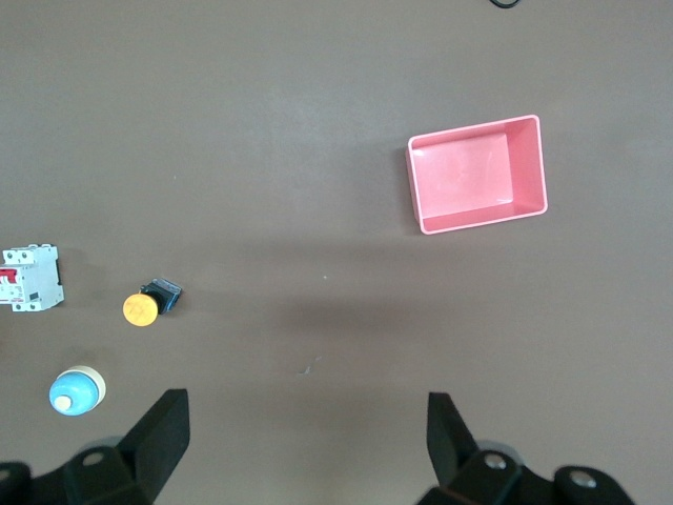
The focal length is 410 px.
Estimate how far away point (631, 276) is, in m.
0.54
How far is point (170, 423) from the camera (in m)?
0.13
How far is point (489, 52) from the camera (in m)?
0.49
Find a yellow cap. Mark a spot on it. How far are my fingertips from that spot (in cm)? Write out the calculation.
Where the fingertips would meet: at (312, 402), depth ≈ 16.4 cm
Yellow cap: at (141, 309), depth ≈ 46.4 cm
Forward = object depth - fingertip depth = 46.4 - 16.4 = 30.0 cm
Right of the fingertips ≈ -21.6 cm
Down from the fingertips ≈ 0.4 cm
Distance = √(forward² + right² + down²) = √(30.0² + (-21.6)² + 0.4²) = 37.0 cm
